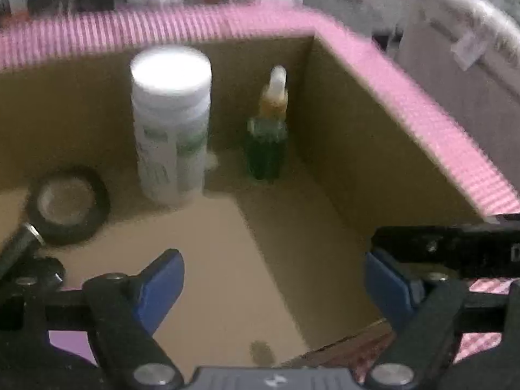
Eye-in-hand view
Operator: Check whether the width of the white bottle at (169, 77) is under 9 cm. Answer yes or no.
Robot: yes
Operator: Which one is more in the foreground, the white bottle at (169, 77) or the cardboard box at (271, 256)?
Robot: the white bottle
